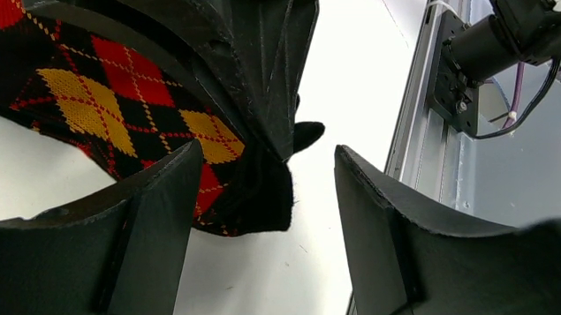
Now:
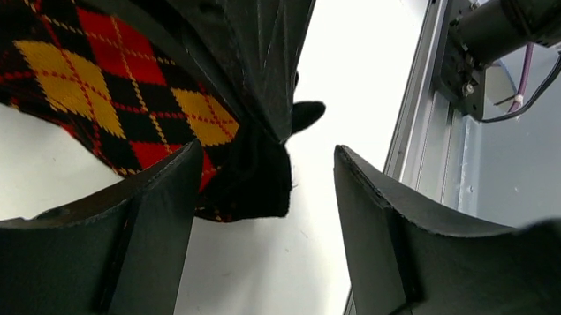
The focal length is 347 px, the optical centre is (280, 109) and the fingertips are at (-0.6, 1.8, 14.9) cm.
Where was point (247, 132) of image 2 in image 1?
[253, 152]
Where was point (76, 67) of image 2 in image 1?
[92, 91]
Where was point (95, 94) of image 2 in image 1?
[110, 116]
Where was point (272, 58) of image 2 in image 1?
[274, 84]
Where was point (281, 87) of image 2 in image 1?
[283, 110]
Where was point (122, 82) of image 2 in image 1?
[133, 104]
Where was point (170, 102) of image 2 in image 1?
[178, 123]
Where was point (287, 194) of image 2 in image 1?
[289, 209]
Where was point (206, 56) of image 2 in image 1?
[214, 85]
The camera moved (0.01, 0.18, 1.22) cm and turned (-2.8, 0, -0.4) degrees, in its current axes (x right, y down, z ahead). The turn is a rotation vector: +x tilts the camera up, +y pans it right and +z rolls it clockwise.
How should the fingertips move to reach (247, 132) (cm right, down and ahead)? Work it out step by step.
Same point in image 1: (253, 152)
Lens distortion: small
Without the rotation = (253, 152) rotated by (2.8, 0, 0.4) degrees = (253, 135)
Disparity in x = 253 - 247 = 6 px, too small to triangulate
Estimated depth: about 15.3 cm
Right of the camera = (x - centre x) * depth / focal length = (247 - 280) * 15.3 / 347 = -1.5 cm
Down from the camera = (y - centre y) * depth / focal length = (132 - 109) * 15.3 / 347 = 1.0 cm
From the fingertips = (right, down, depth) - fingertips = (-1.5, 1.0, 15.3) - (-0.6, 1.8, 14.9) = (-0.9, -0.8, 0.4) cm
Would closing now pinch that exact spot? maybe
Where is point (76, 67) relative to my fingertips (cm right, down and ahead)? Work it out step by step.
Same point in image 1: (92, 91)
Lens distortion: small, but the shift is too small to rely on once the turn is undone
Estimated depth: about 16.7 cm
Right of the camera = (x - centre x) * depth / focal length = (76 - 280) * 16.7 / 347 = -9.8 cm
Down from the camera = (y - centre y) * depth / focal length = (67 - 109) * 16.7 / 347 = -2.0 cm
From the fingertips = (right, down, depth) - fingertips = (-9.8, -2.0, 16.7) - (-0.6, 1.8, 14.9) = (-9.2, -3.8, 1.8) cm
Would closing now pinch that exact spot? no
